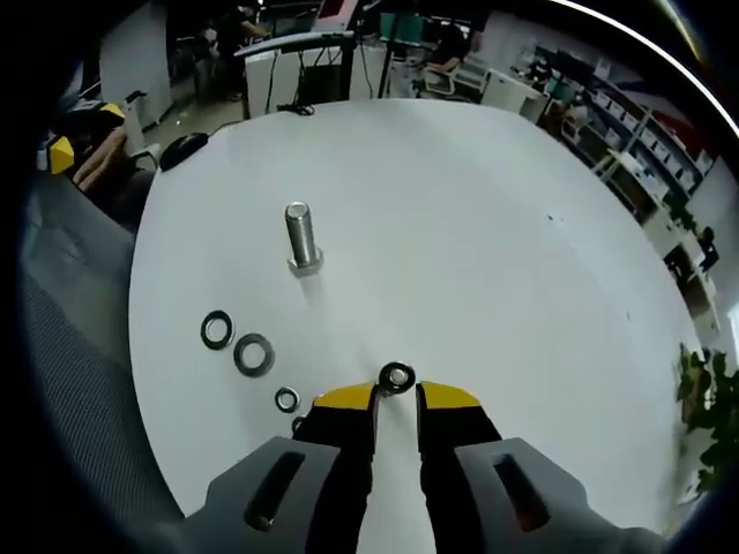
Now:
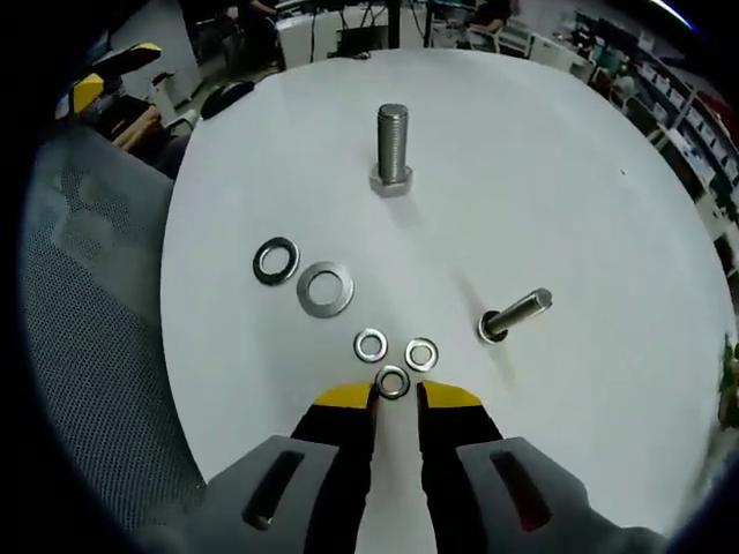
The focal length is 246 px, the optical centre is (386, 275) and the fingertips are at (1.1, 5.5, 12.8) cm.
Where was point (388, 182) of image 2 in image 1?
[302, 266]
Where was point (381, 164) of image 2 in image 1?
[295, 251]
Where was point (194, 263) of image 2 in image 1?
[156, 324]
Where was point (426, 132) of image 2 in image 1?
[358, 191]
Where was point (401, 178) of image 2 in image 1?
[312, 261]
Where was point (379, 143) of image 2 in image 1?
[290, 236]
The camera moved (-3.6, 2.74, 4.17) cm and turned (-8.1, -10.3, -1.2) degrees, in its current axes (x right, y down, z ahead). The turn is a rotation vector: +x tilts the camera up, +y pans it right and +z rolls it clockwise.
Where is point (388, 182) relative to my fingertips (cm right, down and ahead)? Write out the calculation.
Same point in image 1: (302, 266)
Lens distortion: too large to triangulate
Depth ≈ 17.0 cm
Right of the camera ≈ 0.2 cm
Down from the camera ≈ -6.8 cm
From the fingertips = (right, down, depth) - fingertips = (0.2, -6.8, 17.0) - (1.1, 5.5, 12.8) = (-0.9, -12.3, 4.2) cm
Between the fingers? no
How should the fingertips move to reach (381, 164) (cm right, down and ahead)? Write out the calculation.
Same point in image 1: (295, 251)
Lens distortion: too large to triangulate
Depth ≈ 15.9 cm
Right of the camera ≈ -0.3 cm
Down from the camera ≈ -7.8 cm
From the fingertips = (right, down, depth) - fingertips = (-0.3, -7.8, 15.9) - (1.1, 5.5, 12.8) = (-1.4, -13.3, 3.1) cm
Between the fingers? no
